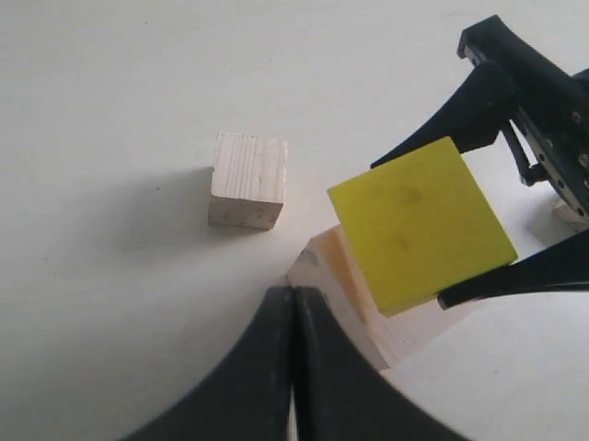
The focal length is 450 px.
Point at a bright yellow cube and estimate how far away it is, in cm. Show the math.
Position in the image: (424, 231)
Edge pixels: (355, 255), (483, 196)
Span in the image = √((483 - 355)² + (255 - 196)²) = 141 px
Actual span ≈ 5.6 cm
Depth = focal length · actual span / span in the image = 450 · 5.6 / 141 = 17.9 cm
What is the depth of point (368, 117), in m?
0.406
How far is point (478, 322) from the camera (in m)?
0.343
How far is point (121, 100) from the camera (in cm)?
36.2
